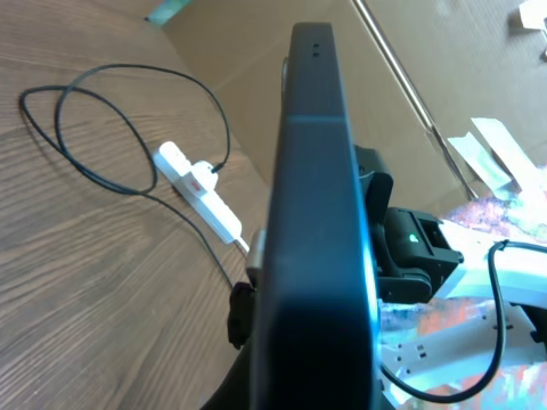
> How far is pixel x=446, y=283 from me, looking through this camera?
around 31.5 centimetres
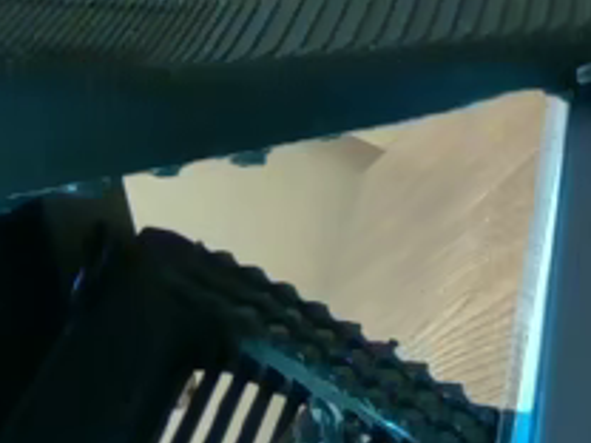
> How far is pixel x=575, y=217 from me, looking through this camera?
around 6.7 centimetres
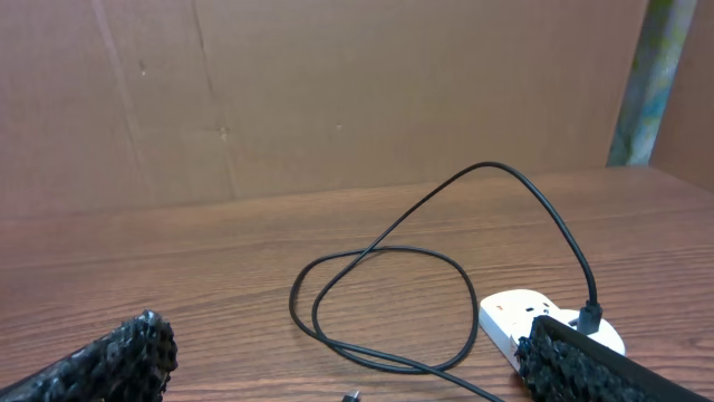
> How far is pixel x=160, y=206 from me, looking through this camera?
around 64.1 centimetres
